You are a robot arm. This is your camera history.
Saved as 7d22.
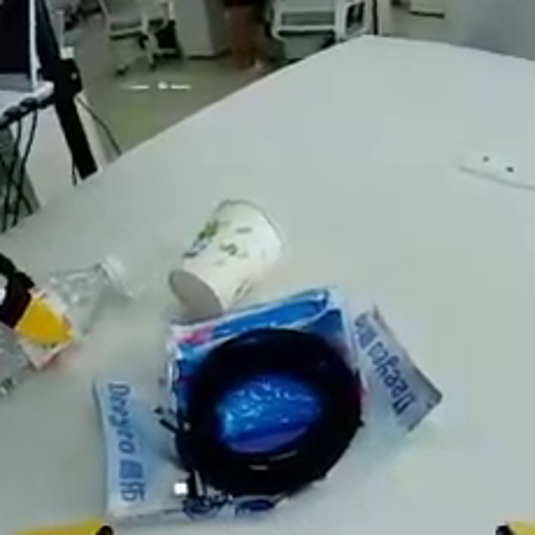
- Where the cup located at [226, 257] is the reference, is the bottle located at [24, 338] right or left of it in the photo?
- Left.
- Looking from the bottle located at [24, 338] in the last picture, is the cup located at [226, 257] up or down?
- Up.
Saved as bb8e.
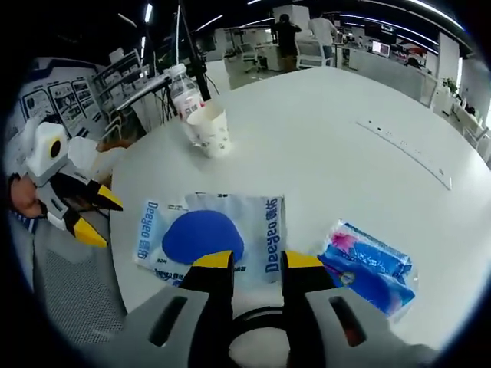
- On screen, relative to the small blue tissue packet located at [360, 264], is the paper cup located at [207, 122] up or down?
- Up.
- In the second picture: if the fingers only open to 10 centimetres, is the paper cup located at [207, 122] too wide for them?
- Nope.
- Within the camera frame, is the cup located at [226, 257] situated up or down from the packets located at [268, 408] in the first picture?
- Up.
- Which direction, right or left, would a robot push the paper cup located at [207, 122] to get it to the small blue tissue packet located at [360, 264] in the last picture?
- Right.
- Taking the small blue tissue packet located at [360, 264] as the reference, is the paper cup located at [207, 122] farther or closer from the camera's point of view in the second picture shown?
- Farther.
